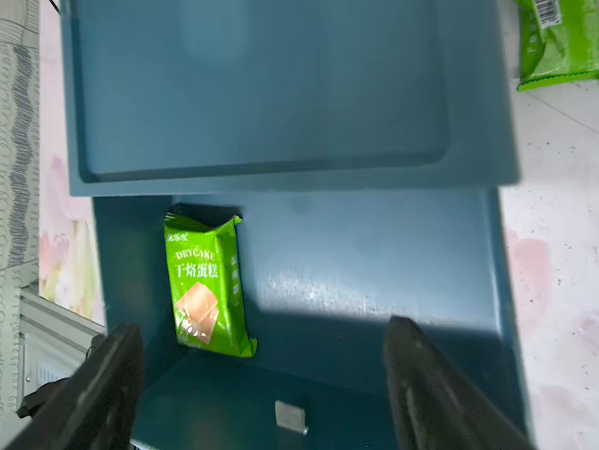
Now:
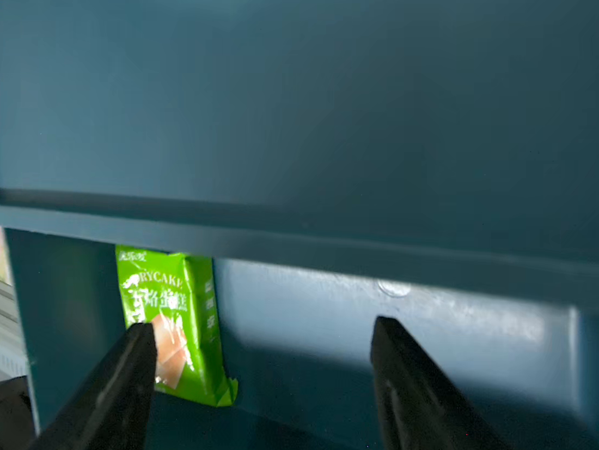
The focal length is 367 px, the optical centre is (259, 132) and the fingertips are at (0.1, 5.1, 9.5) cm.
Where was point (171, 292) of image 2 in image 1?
[206, 264]
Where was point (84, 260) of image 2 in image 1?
[142, 242]
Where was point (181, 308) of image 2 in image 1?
[213, 276]
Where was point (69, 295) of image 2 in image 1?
[132, 265]
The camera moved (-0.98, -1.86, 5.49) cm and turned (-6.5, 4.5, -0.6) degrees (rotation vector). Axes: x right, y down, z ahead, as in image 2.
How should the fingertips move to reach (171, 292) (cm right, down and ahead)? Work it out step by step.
In image 1: (206, 264)
Lens distortion: small
Corrected for the turn = (206, 264) rotated by (6.5, -4.5, 0.6) degrees = (177, 219)
Shift in y = 219 - 292 = -73 px
Pixels from centre = 219 - 132 = 87 px
Depth = (focal length * move down - pixels from centre * move ahead) / shift = (367 * (-1.86) - 87 * 5.49) / (-73) = (-682.62 - 477.63) / (-73) = -1160.25 / (-73) = 15.9 cm
Right of the camera ≈ -3.8 cm
Down from the camera ≈ 6.4 cm
Offset = (right, down, depth) - fingertips = (-3.8, 6.4, 15.9) - (0.1, 5.1, 9.5) = (-3.9, 1.3, 6.4) cm
Between the fingers? no
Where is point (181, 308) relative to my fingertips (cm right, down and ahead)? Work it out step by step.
In image 1: (213, 276)
Lens distortion: small
Corrected for the turn = (213, 276) rotated by (6.5, -4.5, 0.6) degrees = (184, 231)
Shift in y = 231 - 308 = -77 px
Pixels from centre = 231 - 132 = 99 px
Depth = (focal length * move down - pixels from centre * move ahead) / shift = (367 * (-1.86) - 99 * 5.49) / (-77) = (-682.62 - 543.51) / (-77) = -1226.13 / (-77) = 15.9 cm
Right of the camera ≈ -3.4 cm
Down from the camera ≈ 7.1 cm
Offset = (right, down, depth) - fingertips = (-3.4, 7.1, 15.9) - (0.1, 5.1, 9.5) = (-3.5, 2.0, 6.4) cm
Between the fingers? no
